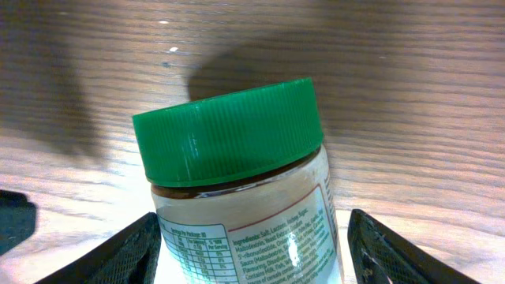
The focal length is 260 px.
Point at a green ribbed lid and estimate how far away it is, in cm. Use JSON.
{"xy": [215, 140], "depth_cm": 6.7}
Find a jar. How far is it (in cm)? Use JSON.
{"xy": [233, 152], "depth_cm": 6.6}
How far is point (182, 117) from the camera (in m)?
0.068
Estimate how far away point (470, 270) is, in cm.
14.2
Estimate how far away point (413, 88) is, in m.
0.124
